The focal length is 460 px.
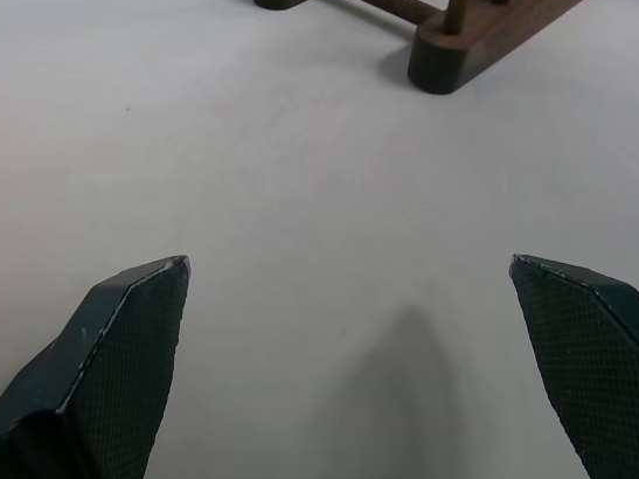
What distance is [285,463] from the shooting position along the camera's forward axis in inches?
3.72

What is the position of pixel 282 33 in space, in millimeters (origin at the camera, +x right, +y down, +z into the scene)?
(-17, -92, 204)

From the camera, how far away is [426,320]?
0.118m

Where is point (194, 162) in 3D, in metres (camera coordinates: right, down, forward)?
(-0.041, -0.025, 0.149)

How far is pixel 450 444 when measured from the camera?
0.099 meters

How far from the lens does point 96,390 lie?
61 millimetres

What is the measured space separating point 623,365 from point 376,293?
0.062 m

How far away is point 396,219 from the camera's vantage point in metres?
0.138

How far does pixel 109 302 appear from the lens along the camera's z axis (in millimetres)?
71

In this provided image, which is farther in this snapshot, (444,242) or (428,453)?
(444,242)

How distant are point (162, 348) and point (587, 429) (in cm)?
7.3

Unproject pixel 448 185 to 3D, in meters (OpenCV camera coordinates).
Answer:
(0.041, -0.017, 0.148)

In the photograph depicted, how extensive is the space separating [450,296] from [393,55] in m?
0.120

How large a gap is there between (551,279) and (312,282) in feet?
0.190

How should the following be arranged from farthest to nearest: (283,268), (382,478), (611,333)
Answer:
(283,268) → (382,478) → (611,333)

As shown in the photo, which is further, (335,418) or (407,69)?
(407,69)

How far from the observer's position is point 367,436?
3.93 inches

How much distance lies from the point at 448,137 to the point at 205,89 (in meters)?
0.092

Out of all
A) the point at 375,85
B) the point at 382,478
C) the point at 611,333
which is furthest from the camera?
the point at 375,85

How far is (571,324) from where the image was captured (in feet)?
0.264

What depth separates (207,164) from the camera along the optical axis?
0.149 metres

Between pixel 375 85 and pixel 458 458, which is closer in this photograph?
pixel 458 458
